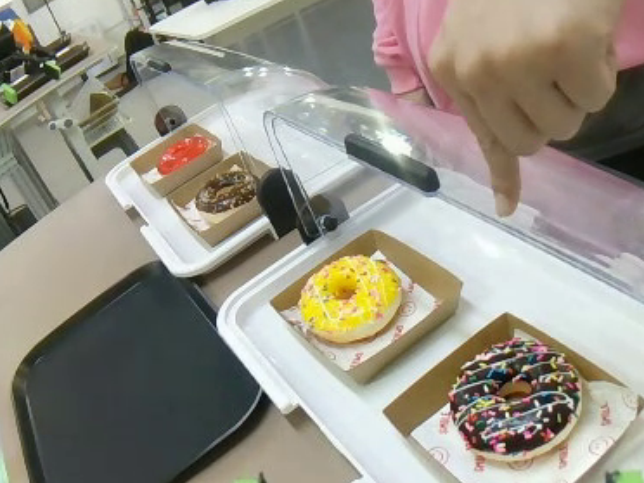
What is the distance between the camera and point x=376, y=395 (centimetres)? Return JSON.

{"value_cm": 49}

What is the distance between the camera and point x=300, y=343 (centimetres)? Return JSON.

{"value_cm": 58}

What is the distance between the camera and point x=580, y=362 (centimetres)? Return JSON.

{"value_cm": 40}

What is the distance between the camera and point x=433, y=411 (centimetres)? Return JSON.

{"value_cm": 45}

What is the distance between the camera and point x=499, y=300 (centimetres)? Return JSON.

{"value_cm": 51}

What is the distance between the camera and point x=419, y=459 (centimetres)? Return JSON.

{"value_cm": 43}

